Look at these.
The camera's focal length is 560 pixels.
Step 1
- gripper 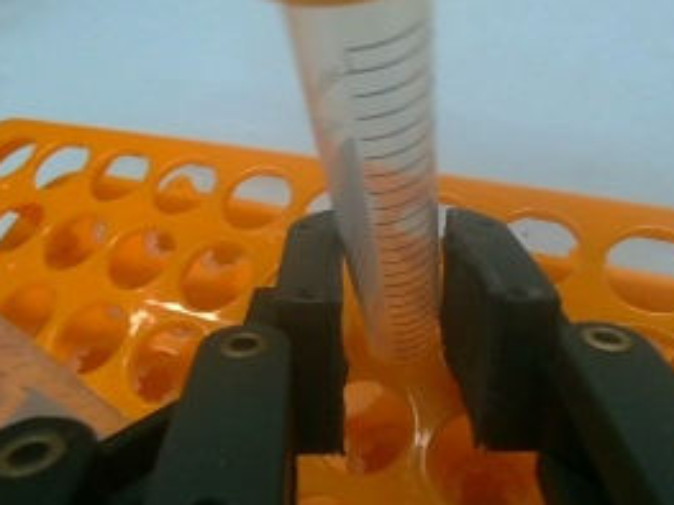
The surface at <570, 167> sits eighteen centimetres from the camera.
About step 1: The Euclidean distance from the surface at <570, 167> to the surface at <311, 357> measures fourteen centimetres.
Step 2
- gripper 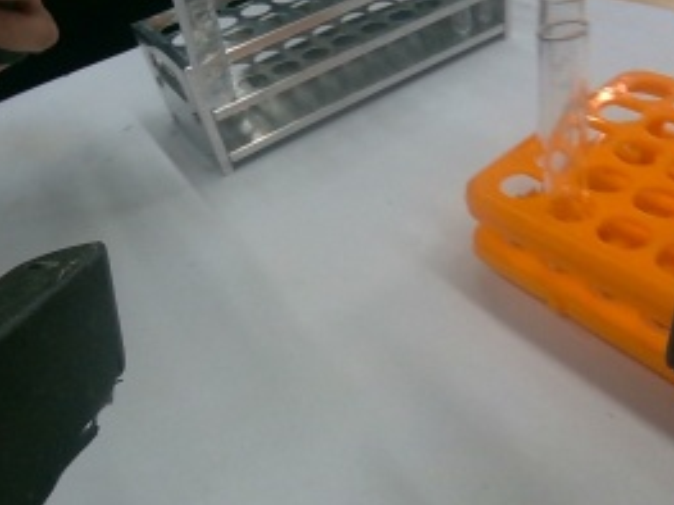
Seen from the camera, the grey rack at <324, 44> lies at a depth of thirty-six centimetres.
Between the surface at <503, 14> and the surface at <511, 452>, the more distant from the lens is the surface at <503, 14>.
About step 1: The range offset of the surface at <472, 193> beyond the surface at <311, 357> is five centimetres.
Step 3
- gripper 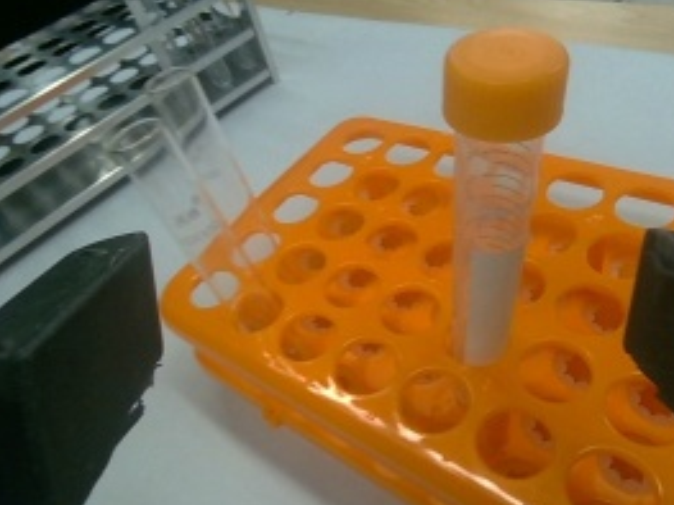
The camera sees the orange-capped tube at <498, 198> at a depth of eleven centimetres.
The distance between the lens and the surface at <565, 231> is seventeen centimetres.
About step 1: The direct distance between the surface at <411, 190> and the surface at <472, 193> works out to five centimetres.
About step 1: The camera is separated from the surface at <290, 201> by fourteen centimetres.
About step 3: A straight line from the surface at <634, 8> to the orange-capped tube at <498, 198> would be thirty-eight centimetres long.
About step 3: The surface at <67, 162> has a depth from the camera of thirty-three centimetres.
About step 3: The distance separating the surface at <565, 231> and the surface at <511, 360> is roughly five centimetres.
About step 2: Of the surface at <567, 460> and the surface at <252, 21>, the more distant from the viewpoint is the surface at <252, 21>.
